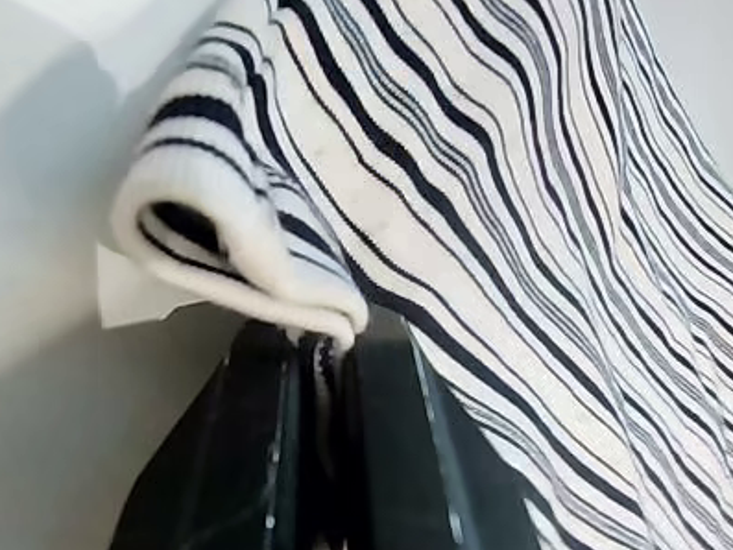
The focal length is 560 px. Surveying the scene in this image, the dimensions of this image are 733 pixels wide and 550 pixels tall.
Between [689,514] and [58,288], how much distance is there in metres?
0.237

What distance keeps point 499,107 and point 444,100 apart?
25mm

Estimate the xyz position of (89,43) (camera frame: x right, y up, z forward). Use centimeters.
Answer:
(-4.0, 3.4, 7.9)

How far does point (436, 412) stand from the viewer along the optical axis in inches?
2.66

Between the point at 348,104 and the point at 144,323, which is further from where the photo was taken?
the point at 348,104

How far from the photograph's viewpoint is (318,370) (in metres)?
0.073

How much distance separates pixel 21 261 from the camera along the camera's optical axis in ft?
0.236

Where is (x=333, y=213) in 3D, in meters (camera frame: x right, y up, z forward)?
(-0.006, 0.012, 0.106)

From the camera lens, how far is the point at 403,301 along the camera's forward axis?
0.115 metres

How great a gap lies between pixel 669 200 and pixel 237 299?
24.7cm

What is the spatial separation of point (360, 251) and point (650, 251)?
17.6cm

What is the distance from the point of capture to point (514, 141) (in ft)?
0.516

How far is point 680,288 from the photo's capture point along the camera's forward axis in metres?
0.258

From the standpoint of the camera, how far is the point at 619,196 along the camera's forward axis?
8.71 inches

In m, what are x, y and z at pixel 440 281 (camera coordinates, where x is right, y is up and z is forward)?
(0.016, -0.001, 0.124)

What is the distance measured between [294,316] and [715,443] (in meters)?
0.253

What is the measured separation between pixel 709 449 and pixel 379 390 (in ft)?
0.786

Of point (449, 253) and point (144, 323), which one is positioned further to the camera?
point (449, 253)

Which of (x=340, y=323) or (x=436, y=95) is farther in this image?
(x=436, y=95)

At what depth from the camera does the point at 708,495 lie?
239 millimetres

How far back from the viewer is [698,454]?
9.38 inches
